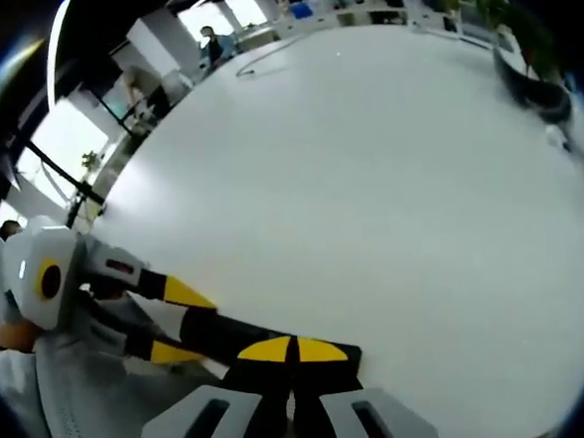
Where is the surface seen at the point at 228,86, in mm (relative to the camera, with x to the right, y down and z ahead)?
(-184, -397, 516)

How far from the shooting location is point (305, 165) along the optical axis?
21.4 cm

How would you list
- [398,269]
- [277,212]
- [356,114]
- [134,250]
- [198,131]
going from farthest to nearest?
[198,131]
[134,250]
[356,114]
[277,212]
[398,269]

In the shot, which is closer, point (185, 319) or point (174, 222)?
point (185, 319)

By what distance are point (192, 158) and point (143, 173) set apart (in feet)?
0.771

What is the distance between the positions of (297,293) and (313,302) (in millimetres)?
14

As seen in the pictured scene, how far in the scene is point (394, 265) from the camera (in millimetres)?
132

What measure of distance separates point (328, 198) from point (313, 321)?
103 millimetres

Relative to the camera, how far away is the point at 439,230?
13.0 cm

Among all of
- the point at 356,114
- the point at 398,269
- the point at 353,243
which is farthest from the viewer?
the point at 356,114

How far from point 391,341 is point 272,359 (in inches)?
3.29

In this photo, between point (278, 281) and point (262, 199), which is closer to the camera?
point (278, 281)

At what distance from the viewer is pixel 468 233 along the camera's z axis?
0.119 meters

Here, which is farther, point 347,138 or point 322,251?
point 347,138

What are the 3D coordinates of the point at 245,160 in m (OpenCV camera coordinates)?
(-0.059, -0.076, 0.259)

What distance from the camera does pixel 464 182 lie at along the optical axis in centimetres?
13.9

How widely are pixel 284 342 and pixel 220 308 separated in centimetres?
9.9

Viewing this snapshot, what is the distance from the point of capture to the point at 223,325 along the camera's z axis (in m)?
0.134

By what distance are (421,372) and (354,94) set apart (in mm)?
326

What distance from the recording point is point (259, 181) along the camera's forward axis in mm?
228

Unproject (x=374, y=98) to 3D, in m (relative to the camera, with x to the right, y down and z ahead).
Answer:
(0.112, -0.167, 0.238)

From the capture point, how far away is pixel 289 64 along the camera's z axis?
1.458 feet

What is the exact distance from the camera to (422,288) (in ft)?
0.382
